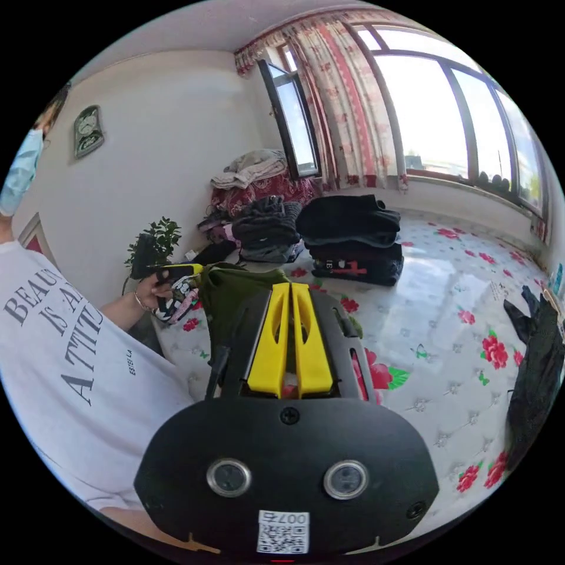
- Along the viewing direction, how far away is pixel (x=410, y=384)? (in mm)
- 355 mm
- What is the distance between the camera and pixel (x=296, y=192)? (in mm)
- 1871 mm
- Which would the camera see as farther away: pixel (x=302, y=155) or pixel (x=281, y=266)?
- pixel (x=302, y=155)
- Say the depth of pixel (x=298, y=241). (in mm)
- 1016 mm
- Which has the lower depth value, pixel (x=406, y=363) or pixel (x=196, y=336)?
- pixel (x=406, y=363)
